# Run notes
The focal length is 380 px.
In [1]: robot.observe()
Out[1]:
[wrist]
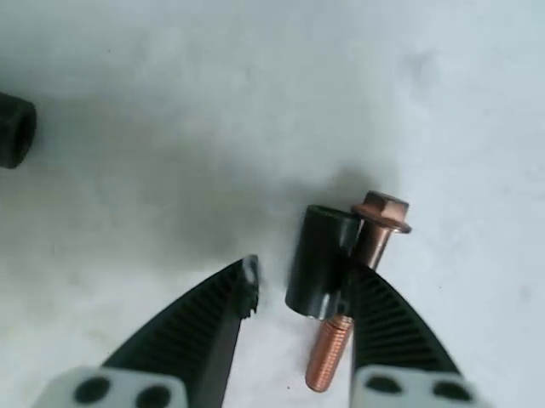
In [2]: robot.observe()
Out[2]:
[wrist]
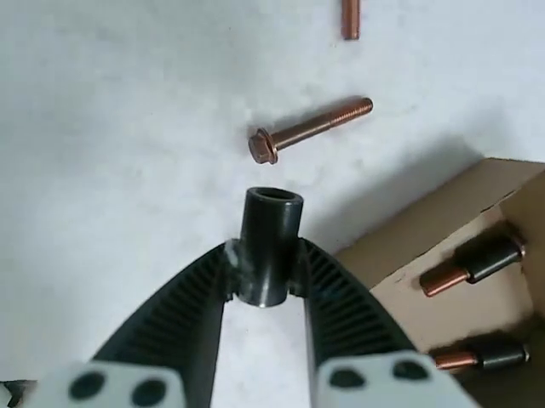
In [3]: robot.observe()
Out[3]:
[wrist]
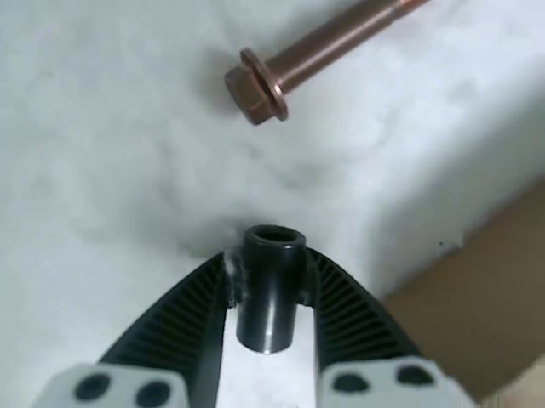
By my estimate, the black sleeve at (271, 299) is 12.3 cm from the camera.
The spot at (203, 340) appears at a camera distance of 9.3 cm.
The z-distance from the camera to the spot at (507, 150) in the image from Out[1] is 17.6 cm.
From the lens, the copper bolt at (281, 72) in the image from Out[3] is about 11.7 cm away.
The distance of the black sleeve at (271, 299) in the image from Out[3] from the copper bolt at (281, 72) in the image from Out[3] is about 7.1 cm.
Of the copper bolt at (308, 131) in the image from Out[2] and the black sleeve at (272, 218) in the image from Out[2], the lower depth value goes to the black sleeve.
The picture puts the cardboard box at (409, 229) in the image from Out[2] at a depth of 25.8 cm.
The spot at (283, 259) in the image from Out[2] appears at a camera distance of 12.8 cm.
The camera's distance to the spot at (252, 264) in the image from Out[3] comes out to 12.2 cm.
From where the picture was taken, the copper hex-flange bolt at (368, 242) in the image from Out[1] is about 14.4 cm away.
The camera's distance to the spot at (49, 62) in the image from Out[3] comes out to 12.0 cm.
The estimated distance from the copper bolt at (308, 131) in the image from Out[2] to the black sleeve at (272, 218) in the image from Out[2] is 12.5 cm.
